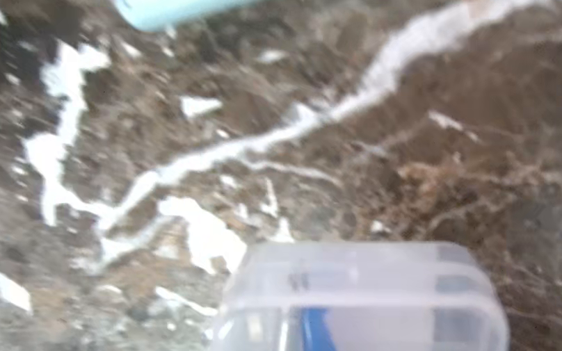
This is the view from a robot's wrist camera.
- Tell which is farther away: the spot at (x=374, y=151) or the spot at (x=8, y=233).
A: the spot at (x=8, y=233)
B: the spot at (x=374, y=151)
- A
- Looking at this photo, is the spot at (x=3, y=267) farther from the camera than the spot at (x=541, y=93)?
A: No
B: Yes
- B
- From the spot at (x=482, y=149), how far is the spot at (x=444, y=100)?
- 1.3 centimetres.
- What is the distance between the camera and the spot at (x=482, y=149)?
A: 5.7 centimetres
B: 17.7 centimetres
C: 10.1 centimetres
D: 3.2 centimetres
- C
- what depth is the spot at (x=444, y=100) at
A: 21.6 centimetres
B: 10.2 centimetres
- B
